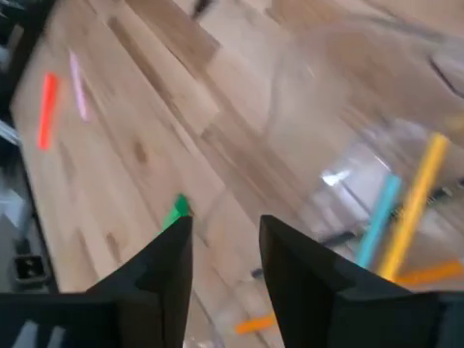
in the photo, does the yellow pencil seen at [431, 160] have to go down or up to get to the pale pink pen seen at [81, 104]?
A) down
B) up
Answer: B) up
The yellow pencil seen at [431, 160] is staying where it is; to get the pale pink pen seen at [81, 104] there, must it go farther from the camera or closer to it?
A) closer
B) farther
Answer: A) closer
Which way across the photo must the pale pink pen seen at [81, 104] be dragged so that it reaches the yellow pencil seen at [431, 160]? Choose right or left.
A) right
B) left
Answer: A) right
